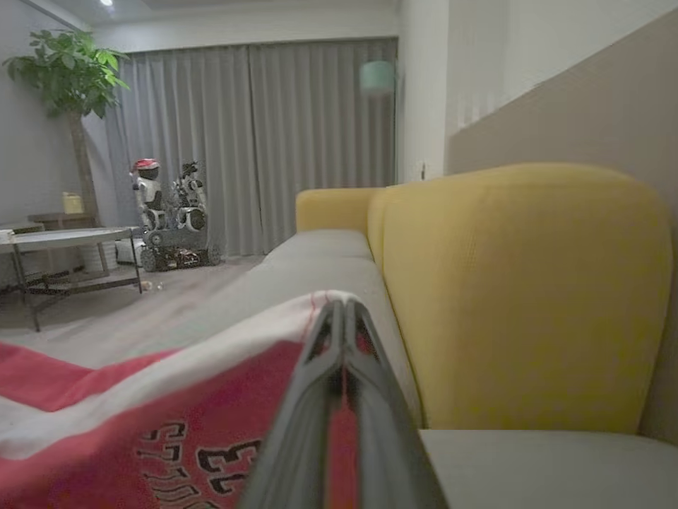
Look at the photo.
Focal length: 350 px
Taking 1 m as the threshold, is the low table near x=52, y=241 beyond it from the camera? Yes.
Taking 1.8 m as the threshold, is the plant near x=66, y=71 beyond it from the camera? Yes.
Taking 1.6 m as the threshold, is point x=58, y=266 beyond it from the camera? Yes.
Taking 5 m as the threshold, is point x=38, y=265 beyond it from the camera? No.
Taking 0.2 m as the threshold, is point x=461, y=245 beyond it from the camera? Yes.
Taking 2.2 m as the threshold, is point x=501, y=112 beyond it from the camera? No.
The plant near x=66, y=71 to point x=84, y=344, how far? Somewhere around 2.37 m.
